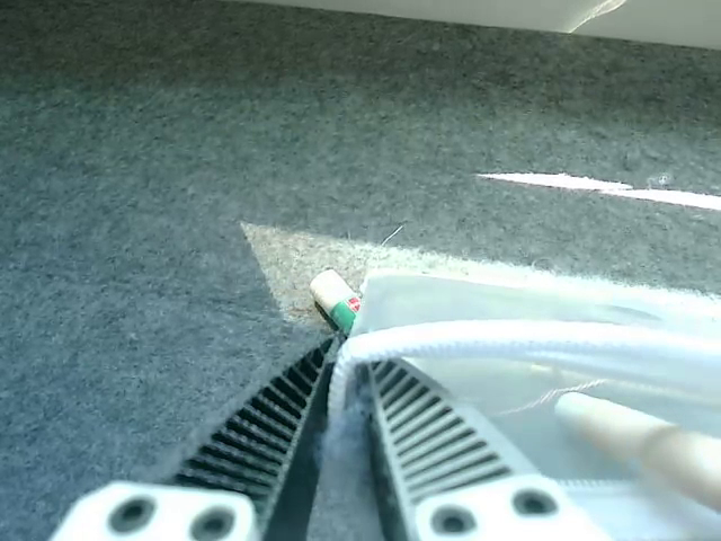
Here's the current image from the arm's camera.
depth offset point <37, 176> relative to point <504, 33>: -0.06 meters
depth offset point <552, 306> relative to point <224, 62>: -0.12 meters
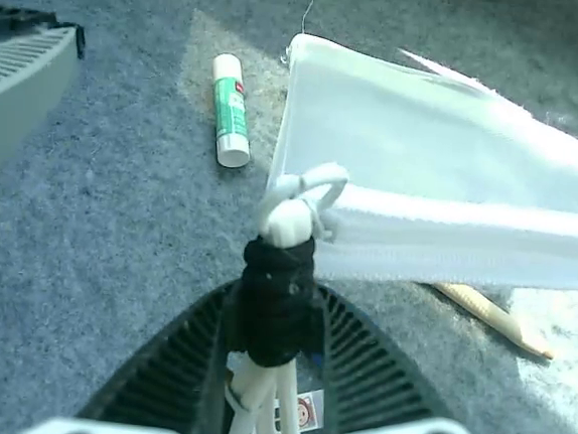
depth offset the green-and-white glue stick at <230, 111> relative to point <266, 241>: 0.18 meters
